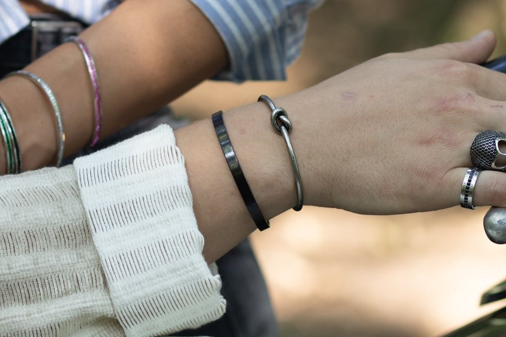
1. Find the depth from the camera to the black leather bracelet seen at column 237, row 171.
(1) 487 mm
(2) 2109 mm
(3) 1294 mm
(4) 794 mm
4
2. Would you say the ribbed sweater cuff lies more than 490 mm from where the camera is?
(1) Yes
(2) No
1
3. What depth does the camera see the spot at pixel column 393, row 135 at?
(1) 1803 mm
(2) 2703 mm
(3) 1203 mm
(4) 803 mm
4
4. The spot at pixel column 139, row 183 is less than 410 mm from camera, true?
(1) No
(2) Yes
1
